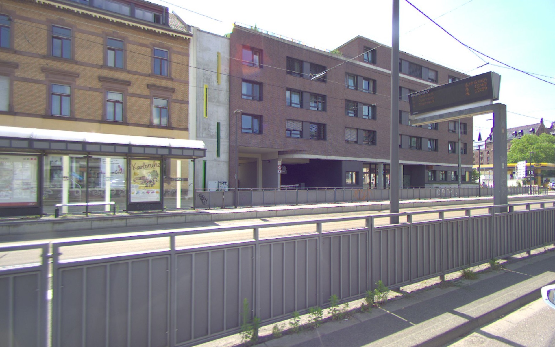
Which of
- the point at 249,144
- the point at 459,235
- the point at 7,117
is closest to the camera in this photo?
the point at 459,235

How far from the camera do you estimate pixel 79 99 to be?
62.6 feet

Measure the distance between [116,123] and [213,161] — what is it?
7472 millimetres

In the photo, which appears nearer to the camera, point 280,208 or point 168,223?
point 168,223

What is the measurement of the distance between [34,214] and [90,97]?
11.8m

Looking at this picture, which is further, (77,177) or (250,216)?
(77,177)

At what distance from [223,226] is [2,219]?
7.57 metres

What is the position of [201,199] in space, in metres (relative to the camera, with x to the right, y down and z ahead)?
(-3.71, 1.07, 13.47)

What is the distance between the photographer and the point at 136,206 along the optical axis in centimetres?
1199

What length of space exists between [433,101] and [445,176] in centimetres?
4096

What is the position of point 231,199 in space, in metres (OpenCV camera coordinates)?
(-2.38, 1.15, 14.16)

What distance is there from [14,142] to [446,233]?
11652 mm

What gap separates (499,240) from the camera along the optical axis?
4788mm

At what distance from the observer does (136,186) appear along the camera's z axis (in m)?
12.0

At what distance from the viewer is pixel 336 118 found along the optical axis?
30477mm

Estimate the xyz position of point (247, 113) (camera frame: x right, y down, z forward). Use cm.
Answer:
(-284, -535, 2560)

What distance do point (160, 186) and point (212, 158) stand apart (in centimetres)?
1152

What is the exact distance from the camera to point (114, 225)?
31.6 feet

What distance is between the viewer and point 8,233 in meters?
8.29

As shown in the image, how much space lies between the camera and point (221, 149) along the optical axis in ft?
79.6

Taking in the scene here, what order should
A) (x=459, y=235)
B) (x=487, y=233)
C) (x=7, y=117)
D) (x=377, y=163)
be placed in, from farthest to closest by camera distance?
(x=377, y=163)
(x=7, y=117)
(x=487, y=233)
(x=459, y=235)

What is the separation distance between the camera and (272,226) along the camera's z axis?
980 cm

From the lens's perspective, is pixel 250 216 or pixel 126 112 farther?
pixel 126 112
